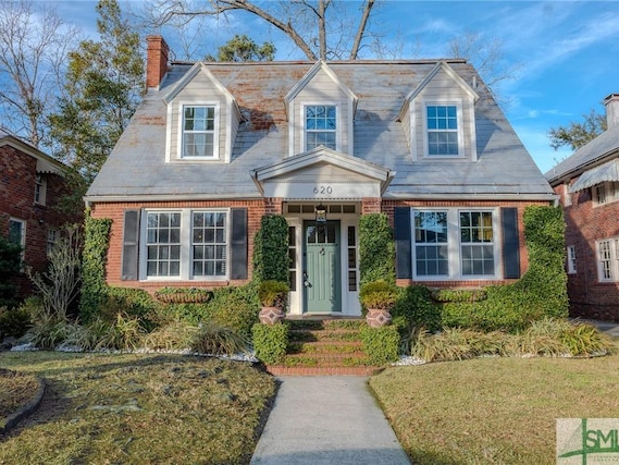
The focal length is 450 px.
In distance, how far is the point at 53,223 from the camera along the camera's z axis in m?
15.0

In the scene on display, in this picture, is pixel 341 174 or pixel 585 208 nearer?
pixel 341 174

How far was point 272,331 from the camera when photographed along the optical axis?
8.15 metres

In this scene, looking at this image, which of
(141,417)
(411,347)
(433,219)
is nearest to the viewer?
(141,417)

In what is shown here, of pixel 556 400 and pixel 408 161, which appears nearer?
pixel 556 400

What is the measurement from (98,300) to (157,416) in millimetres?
6556

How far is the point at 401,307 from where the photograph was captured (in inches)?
389

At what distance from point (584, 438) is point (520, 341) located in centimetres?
501

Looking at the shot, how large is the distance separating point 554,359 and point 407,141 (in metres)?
6.21

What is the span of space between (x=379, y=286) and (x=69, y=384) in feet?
16.8

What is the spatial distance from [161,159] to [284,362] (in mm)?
6238

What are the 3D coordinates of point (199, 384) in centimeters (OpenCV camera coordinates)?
(-145, 201, 601)

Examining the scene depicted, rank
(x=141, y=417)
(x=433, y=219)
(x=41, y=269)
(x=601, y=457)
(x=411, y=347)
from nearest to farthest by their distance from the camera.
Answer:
(x=601, y=457), (x=141, y=417), (x=411, y=347), (x=433, y=219), (x=41, y=269)

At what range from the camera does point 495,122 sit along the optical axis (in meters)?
12.1

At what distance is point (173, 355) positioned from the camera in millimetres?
8113

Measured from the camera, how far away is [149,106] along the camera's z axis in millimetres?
12598

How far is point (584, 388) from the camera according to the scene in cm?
594

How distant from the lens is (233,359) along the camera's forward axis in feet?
26.7

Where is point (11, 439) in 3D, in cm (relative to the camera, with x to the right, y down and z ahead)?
(-260, 181, 402)

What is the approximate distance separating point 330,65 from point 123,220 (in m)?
7.58

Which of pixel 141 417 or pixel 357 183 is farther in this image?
pixel 357 183

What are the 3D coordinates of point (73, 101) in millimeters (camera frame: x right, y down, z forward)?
(-8494, -4704, 16530)

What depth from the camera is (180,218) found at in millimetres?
10816
